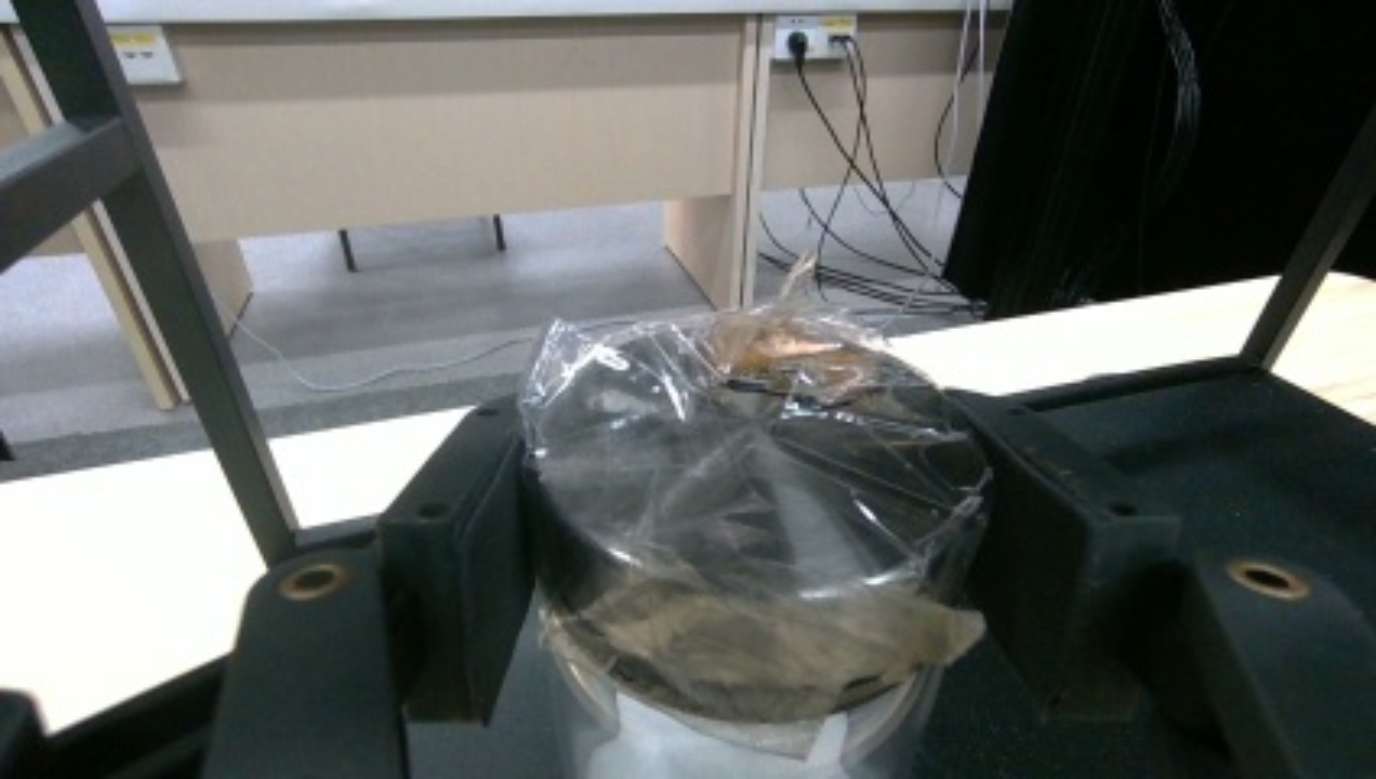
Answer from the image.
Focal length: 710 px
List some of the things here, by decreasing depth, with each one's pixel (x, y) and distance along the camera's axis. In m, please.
- white power outlet: [822, 34]; 1.389 m
- wooden desk: [287, 115]; 1.225 m
- white power outlet: [144, 53]; 1.101 m

